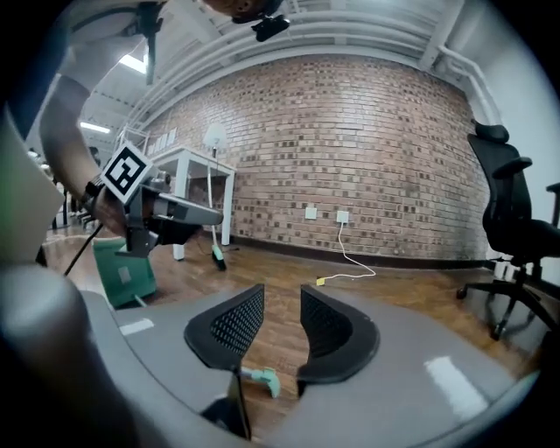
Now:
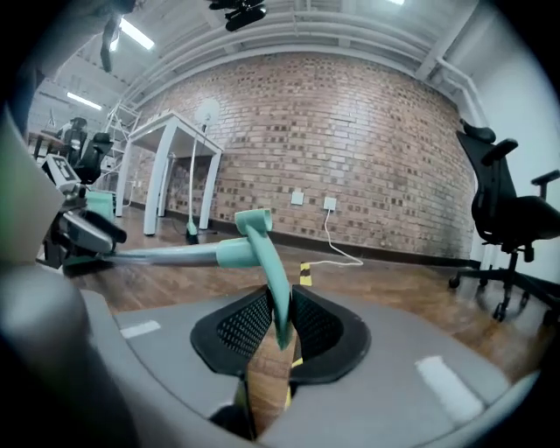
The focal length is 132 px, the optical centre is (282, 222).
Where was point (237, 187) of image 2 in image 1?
[253, 205]
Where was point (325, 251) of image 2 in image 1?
[340, 262]
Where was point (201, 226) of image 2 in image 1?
[224, 242]
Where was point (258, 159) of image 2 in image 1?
[270, 177]
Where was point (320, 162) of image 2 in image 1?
[331, 176]
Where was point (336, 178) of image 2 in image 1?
[347, 191]
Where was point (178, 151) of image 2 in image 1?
[192, 174]
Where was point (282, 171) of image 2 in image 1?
[294, 188]
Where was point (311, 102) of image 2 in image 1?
[316, 113]
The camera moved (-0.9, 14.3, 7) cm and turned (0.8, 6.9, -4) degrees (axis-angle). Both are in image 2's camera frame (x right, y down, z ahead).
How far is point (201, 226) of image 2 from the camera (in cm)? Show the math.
Match in image 1: (224, 242)
Lens distortion: too large to triangulate
Estimated depth ≈ 108.1 cm
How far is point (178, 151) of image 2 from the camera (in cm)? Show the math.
Match in image 1: (192, 174)
Lens distortion: too large to triangulate
Estimated depth ≈ 101.9 cm
